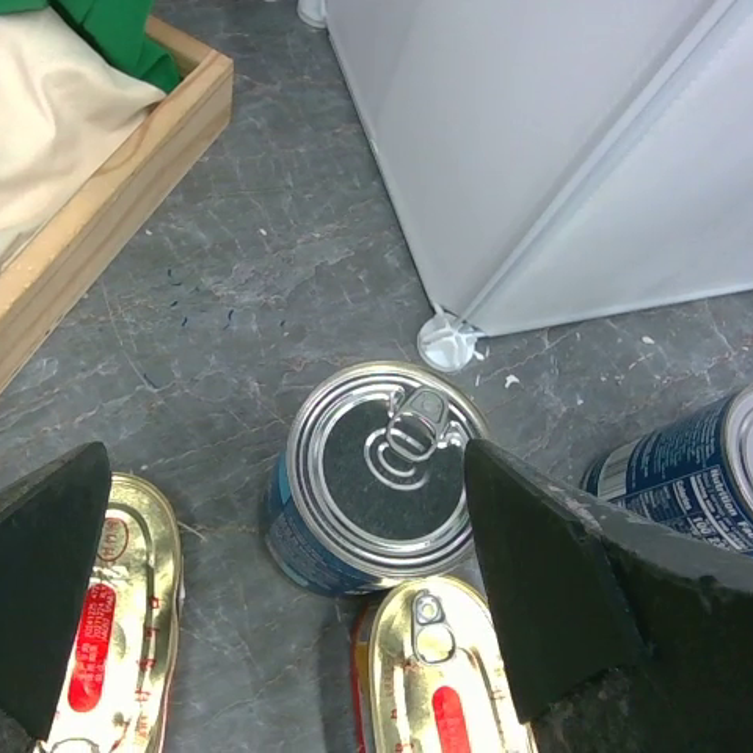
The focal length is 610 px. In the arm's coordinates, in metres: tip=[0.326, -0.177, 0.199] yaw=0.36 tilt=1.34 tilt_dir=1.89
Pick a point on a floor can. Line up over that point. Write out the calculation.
Floor can: pixel (708, 477)
Going straight down, the gripper lands at: (234, 569)
Error right in the picture ~ 0.203 m
Error up in the picture ~ 0.027 m
Picture right, in the arm's axes = (cos(yaw), sin(yaw)) = (cos(0.36), sin(0.36)) = (0.936, 0.352)
Picture up, in the arm's axes = (-sin(yaw), cos(yaw)) = (-0.352, 0.936)
Move = error right * picture right + error up * picture up = 0.203 * (0.936, 0.352) + 0.027 * (-0.352, 0.936) = (0.181, 0.097) m
Target = tip + move = (0.326, -0.177) + (0.181, 0.097) = (0.507, -0.080) m
Length of the move = sqrt(0.181**2 + 0.097**2) = 0.205 m
Lined up before moving (within 0.02 m)? 0.205 >= 0.02, so no
